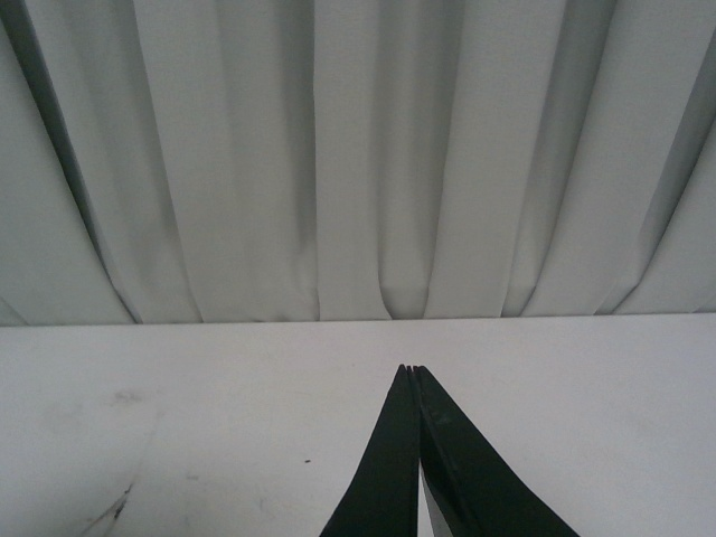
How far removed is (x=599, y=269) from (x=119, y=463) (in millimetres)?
528

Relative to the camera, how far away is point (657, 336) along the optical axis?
536 mm

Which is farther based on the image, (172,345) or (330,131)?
(172,345)

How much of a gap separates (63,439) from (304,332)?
26.2 cm

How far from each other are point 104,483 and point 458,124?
43.5 cm

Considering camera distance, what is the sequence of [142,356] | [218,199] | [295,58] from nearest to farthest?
[295,58] → [218,199] → [142,356]

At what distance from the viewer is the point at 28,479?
14.85 inches

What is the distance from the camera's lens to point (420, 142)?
0.426m

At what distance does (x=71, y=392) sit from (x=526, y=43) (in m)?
0.548

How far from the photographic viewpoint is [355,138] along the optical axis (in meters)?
0.402

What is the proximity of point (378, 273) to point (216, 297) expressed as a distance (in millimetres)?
192

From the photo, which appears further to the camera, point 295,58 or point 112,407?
point 112,407

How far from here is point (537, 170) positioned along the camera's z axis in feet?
1.457

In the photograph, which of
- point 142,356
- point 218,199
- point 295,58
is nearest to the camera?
point 295,58

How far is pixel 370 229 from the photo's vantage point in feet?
1.527

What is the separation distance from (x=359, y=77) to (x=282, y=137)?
0.090 m

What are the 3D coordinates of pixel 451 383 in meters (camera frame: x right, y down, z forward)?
(0.098, 0.115, 0.468)

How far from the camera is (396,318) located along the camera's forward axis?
1.849 ft

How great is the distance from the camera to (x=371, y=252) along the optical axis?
485 mm

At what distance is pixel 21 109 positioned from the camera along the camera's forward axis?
39.2cm

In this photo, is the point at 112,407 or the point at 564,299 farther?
the point at 564,299

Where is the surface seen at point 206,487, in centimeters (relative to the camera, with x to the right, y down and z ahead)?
(-12.6, 17.8, 36.8)

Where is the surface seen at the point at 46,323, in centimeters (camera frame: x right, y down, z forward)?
(-39.5, 6.3, 55.8)
